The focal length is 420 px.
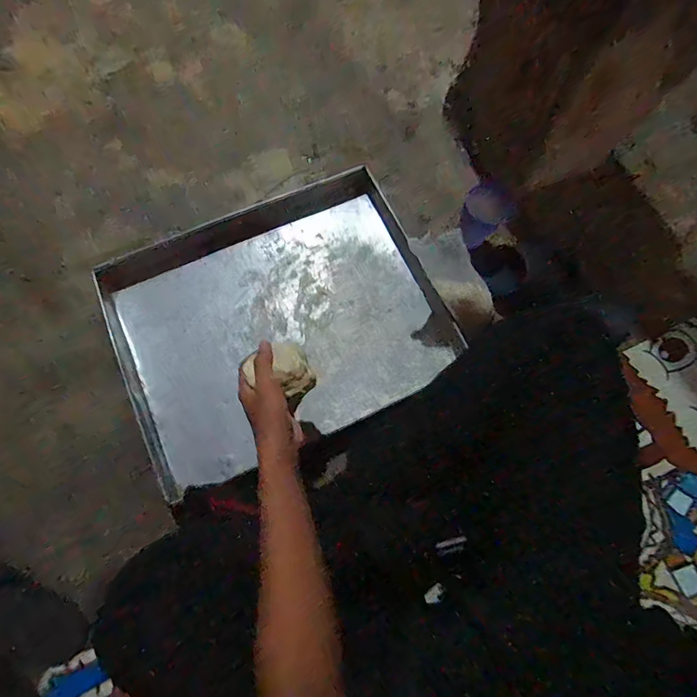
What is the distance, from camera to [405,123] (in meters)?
0.84

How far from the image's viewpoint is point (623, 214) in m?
0.68

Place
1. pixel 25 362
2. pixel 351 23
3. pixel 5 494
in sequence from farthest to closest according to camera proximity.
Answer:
1. pixel 351 23
2. pixel 25 362
3. pixel 5 494

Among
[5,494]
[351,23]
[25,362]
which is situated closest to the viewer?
[5,494]

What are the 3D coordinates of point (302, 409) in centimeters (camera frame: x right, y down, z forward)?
(-7.6, 10.1, 68.7)

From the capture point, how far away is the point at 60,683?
21.97 inches

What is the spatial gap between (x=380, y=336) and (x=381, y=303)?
2.38 inches

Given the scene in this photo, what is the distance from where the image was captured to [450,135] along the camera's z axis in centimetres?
81.8

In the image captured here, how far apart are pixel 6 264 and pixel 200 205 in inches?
13.89

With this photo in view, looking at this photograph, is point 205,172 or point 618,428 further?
point 205,172

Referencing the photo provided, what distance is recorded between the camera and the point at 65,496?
2.330 ft

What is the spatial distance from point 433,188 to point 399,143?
11.3 cm

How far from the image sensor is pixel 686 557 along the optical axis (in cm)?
64.2

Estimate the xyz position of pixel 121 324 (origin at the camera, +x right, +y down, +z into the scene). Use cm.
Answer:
(-38.8, -4.1, 71.9)

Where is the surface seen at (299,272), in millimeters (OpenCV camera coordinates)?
(-87, -137, 754)

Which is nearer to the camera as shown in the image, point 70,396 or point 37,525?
point 37,525

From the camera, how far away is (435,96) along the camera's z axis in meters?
0.83

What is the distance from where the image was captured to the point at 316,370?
2.327 ft

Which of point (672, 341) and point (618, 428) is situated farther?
point (672, 341)

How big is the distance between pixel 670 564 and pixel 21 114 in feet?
4.47

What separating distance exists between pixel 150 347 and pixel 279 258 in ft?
0.89

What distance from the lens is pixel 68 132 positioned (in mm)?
816
